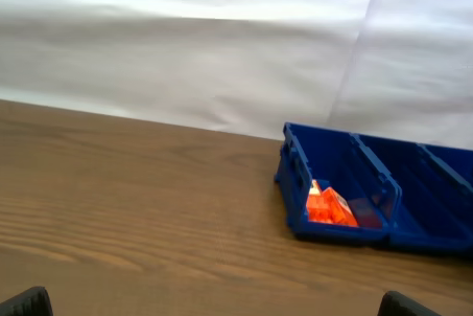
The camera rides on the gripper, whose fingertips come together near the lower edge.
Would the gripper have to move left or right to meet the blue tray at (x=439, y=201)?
right
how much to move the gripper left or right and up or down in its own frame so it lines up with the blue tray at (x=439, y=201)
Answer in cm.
26.5 cm right, then 12.7 cm down
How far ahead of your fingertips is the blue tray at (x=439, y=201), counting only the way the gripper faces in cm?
around 30.7 cm
